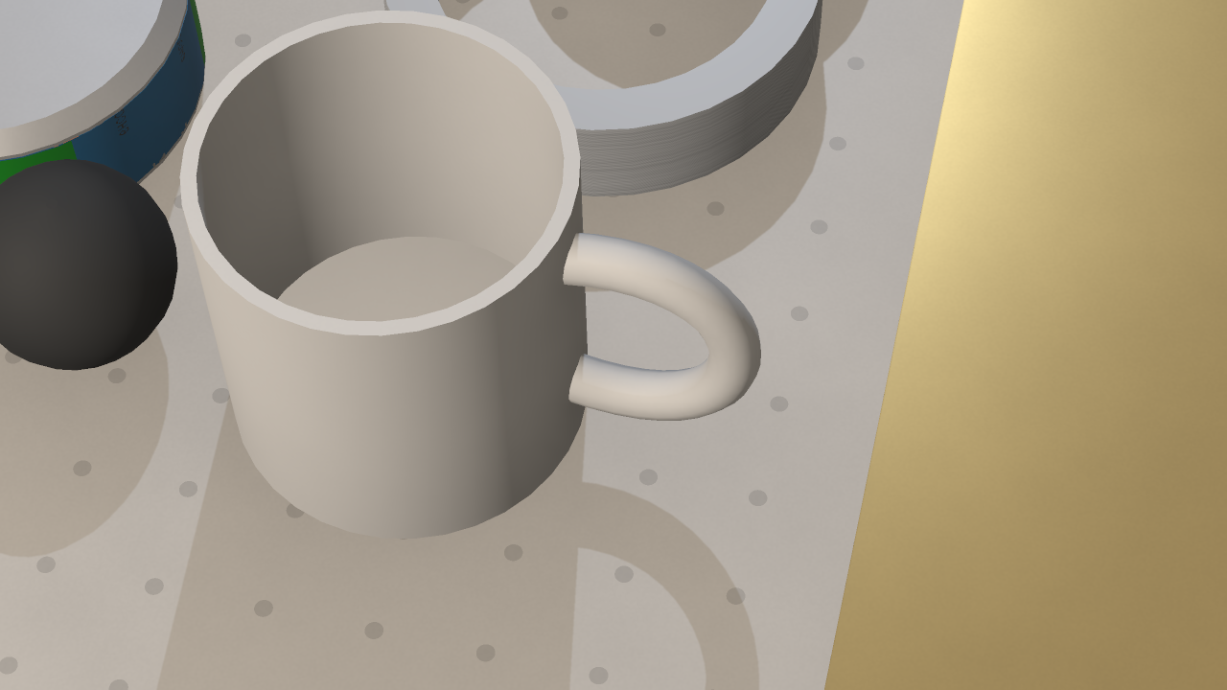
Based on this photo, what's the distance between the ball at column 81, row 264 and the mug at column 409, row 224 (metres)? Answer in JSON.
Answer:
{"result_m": 0.074}
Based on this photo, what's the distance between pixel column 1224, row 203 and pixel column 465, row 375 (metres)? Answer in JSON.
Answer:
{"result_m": 0.184}
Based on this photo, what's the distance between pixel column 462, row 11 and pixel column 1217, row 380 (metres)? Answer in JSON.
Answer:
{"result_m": 0.187}
